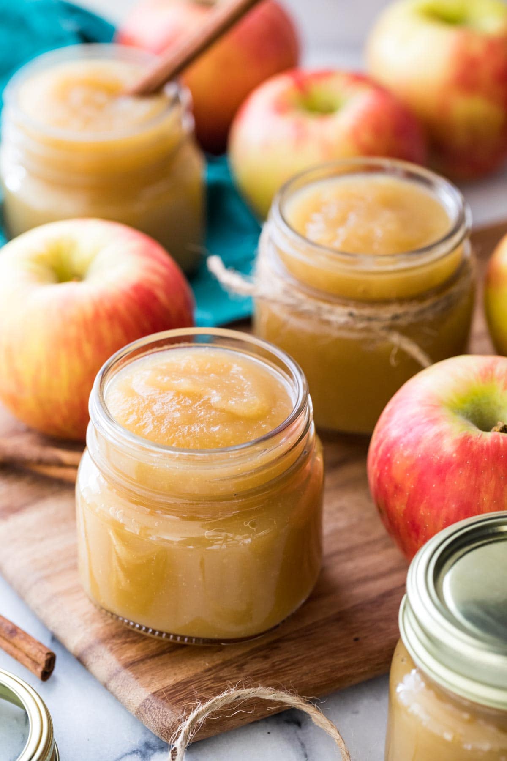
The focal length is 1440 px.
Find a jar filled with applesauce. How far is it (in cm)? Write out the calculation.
Pixel: (200, 488)
Edges: (197, 643), (202, 330)
Size in pixels = sqrt((202 - 197)**2 + (643 - 330)**2) = 313 px
Real size ~ 9.4 cm
Distance from the camera = focal length * real size / size in pixels = 1440 * 9.4 / 313 = 43.2 cm
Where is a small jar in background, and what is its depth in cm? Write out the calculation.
Pixel: (364, 286)
Edges: (341, 430), (385, 160)
Size in pixels = sqrt((385 - 341)**2 + (430 - 160)**2) = 274 px
Real size ~ 9.7 cm
Distance from the camera = focal length * real size / size in pixels = 1440 * 9.7 / 274 = 51.0 cm
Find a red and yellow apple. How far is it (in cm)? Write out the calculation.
Pixel: (315, 129)
Edges: (229, 148), (407, 110)
Size in pixels = sqrt((407 - 229)**2 + (148 - 110)**2) = 182 px
Real size ~ 7.8 cm
Distance from the camera = focal length * real size / size in pixels = 1440 * 7.8 / 182 = 61.7 cm
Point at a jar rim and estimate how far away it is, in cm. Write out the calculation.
Pixel: (175, 341)
Edges: (90, 397), (306, 382)
Size in pixels = sqrt((306 - 90)**2 + (397 - 382)**2) = 217 px
Real size ~ 6.6 cm
Distance from the camera = focal length * real size / size in pixels = 1440 * 6.6 / 217 = 43.8 cm
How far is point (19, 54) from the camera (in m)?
0.674
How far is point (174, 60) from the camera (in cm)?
58.5
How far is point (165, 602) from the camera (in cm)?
43.5
